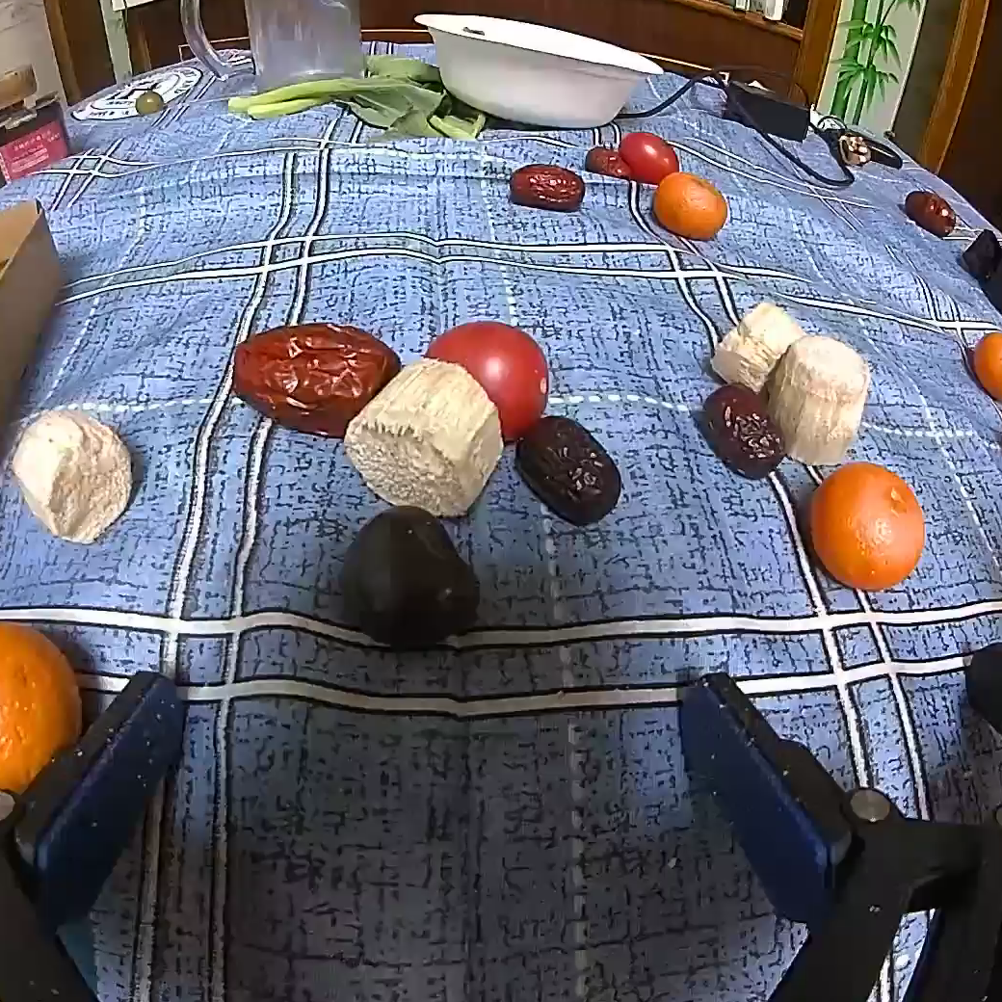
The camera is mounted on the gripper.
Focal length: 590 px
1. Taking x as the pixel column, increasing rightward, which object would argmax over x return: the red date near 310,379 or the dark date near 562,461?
The dark date
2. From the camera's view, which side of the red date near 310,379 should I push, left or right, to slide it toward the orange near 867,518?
Left
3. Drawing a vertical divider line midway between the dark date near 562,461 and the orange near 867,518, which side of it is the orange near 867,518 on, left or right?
Right
